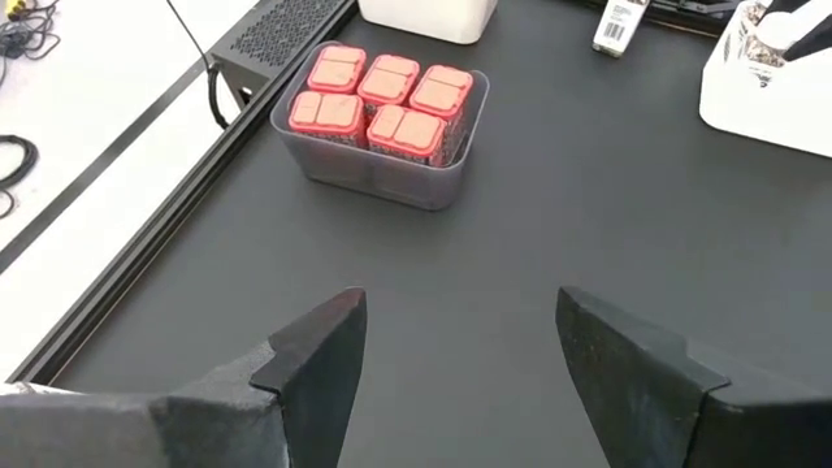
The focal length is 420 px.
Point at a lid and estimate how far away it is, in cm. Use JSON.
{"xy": [325, 112], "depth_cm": 40.3}
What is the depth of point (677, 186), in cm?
46.5
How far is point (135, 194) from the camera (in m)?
1.50
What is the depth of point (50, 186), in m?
1.53
